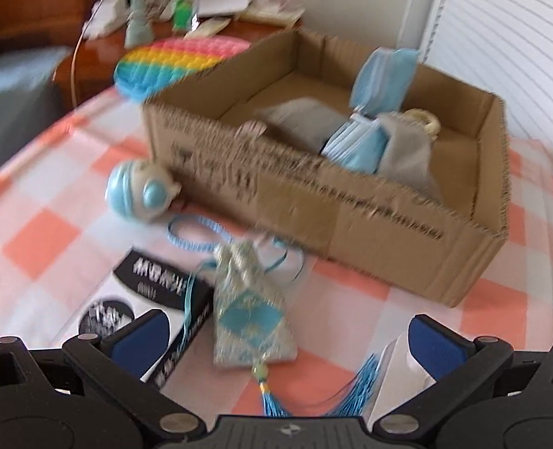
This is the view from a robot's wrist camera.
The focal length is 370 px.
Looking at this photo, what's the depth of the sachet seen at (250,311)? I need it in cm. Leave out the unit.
21.1
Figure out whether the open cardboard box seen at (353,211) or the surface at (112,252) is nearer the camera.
open cardboard box seen at (353,211)
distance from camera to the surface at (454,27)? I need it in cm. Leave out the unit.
70.4
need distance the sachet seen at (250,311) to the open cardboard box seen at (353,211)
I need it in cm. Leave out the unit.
8.4
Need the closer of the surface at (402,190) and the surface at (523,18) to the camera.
surface at (402,190)
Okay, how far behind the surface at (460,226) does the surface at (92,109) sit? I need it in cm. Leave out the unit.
19.1
